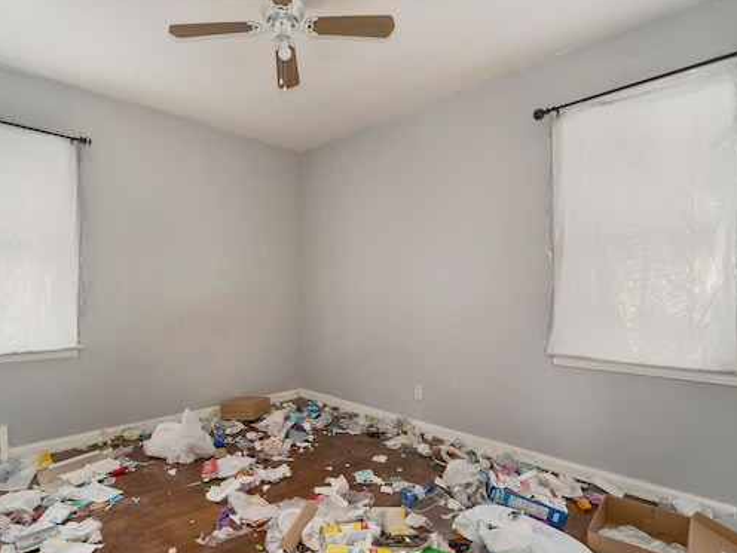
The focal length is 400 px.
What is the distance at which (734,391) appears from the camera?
7.03ft

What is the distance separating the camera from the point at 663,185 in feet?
7.59

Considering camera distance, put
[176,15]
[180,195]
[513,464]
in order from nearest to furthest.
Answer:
[176,15] < [513,464] < [180,195]

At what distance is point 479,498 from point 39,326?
3.01 metres

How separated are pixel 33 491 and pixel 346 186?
322 cm

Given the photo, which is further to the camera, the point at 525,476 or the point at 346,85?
the point at 346,85

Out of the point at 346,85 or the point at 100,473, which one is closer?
the point at 100,473

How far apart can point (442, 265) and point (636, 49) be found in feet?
5.51

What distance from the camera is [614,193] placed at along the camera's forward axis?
2.45 metres

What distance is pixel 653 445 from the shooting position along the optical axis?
2327mm

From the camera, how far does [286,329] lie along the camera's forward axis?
13.7 feet

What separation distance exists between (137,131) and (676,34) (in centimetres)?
357

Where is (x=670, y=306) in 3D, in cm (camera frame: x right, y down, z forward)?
(157, 17, 229)

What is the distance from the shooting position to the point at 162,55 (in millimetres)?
2487

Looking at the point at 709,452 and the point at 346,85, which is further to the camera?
the point at 346,85

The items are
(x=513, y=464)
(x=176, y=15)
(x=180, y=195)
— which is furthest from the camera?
(x=180, y=195)

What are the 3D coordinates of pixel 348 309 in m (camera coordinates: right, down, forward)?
(-0.21, 0.33, 3.88)

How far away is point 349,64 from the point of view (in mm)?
2703

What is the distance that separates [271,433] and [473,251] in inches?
81.6

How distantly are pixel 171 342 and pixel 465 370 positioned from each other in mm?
2409

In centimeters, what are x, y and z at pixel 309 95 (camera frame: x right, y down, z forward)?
(-47, -138, 311)

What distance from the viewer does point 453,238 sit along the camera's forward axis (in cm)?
315

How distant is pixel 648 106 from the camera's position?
2.37m
